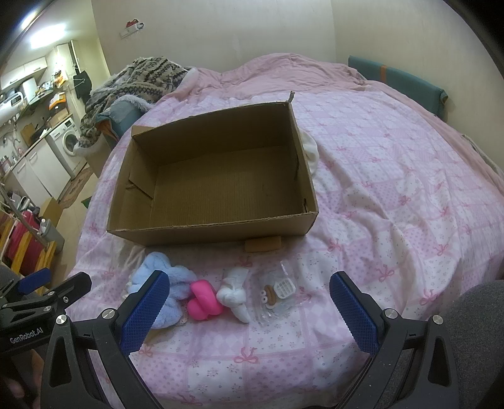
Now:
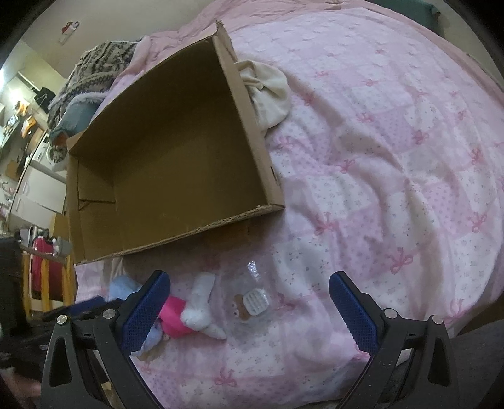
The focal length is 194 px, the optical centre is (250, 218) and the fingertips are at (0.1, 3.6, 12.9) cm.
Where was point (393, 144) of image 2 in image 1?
[384, 204]
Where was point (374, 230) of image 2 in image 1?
[367, 253]
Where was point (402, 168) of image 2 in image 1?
[388, 219]
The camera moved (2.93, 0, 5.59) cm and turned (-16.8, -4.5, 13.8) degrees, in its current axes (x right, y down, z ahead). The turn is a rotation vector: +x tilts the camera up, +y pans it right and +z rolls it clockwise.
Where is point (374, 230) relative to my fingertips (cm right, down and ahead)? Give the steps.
In image 1: (367, 253)
Lens distortion: too large to triangulate
Estimated depth ≈ 14.7 cm
Right of the camera ≈ 11.0 cm
Down from the camera ≈ 1.1 cm
Offset = (right, down, depth) - fingertips = (11.0, 1.1, 14.7) - (0.1, 3.6, 12.9) = (10.9, -2.5, 1.8) cm
Would the fingertips close on that exact spot? no
